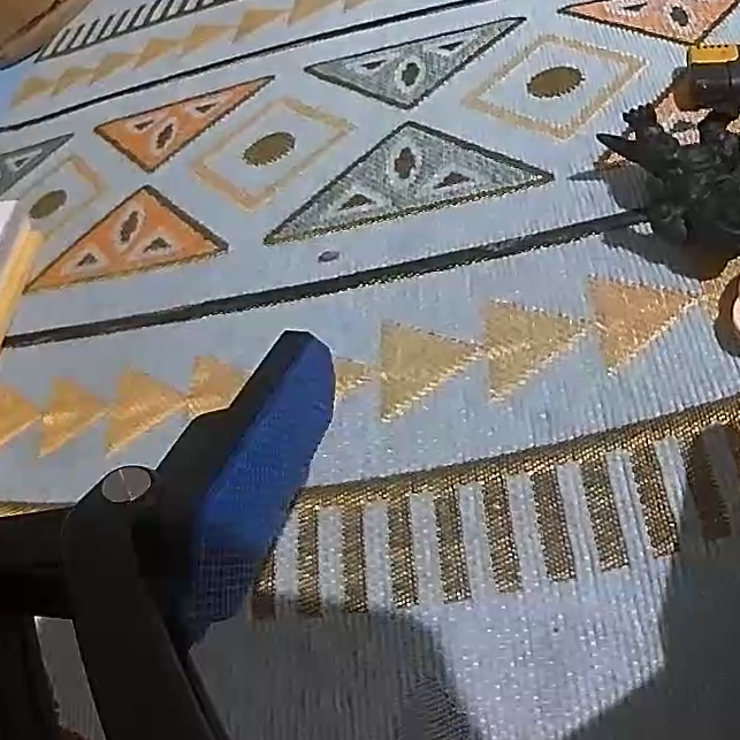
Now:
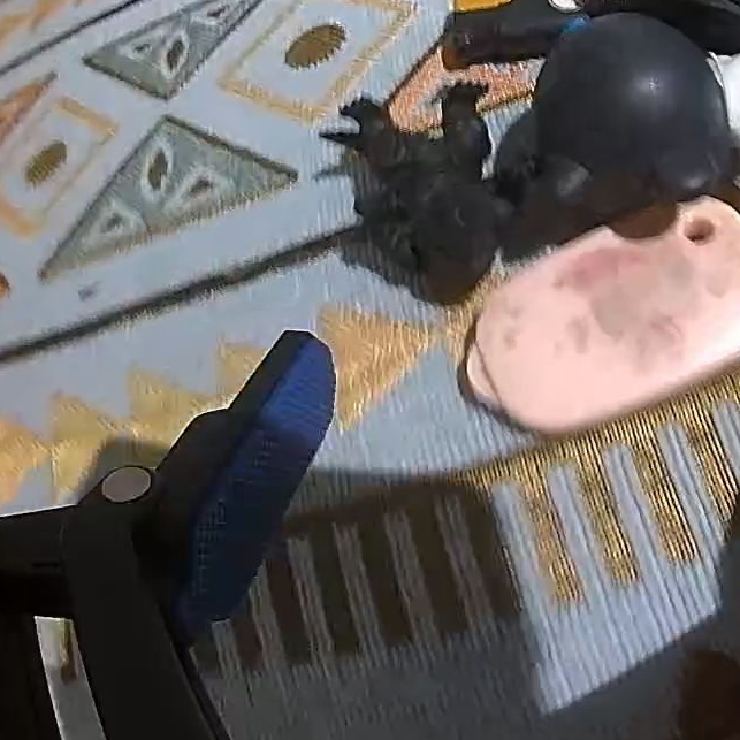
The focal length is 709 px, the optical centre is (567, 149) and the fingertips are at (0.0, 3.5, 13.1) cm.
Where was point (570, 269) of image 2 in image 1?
out of view
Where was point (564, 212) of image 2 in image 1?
out of view
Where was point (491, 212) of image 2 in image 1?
out of view
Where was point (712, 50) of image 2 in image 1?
out of view
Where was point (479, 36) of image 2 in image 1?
[713, 83]
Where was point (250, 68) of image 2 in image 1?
[493, 93]
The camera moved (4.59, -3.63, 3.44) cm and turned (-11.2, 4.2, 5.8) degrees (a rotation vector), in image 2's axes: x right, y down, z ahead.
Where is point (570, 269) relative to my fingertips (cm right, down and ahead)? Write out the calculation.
Same point in image 1: out of view, so can't triangulate
Depth by eye: about 12.8 cm
Right of the camera = (x - centre x) * depth / focal length = (570 - 567) * 12.8 / 709 = 0.1 cm
Down from the camera = (y - centre y) * depth / focal length = (269 - 149) * 12.8 / 709 = 2.2 cm
Offset = (right, down, depth) - fingertips = (0.1, 2.2, 12.8) - (0.0, 3.5, 13.1) = (0.1, -1.3, -0.3) cm
Between the fingers? maybe
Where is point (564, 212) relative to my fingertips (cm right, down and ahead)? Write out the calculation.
Same point in image 1: out of view, so can't triangulate
Depth by eye: about 13.8 cm
Right of the camera = (x - centre x) * depth / focal length = (564 - 567) * 13.8 / 709 = -0.1 cm
Down from the camera = (y - centre y) * depth / focal length = (212 - 149) * 13.8 / 709 = 1.2 cm
Offset = (right, down, depth) - fingertips = (-0.1, 1.2, 13.8) - (0.0, 3.5, 13.1) = (-0.1, -2.3, 0.7) cm
Between the fingers? no
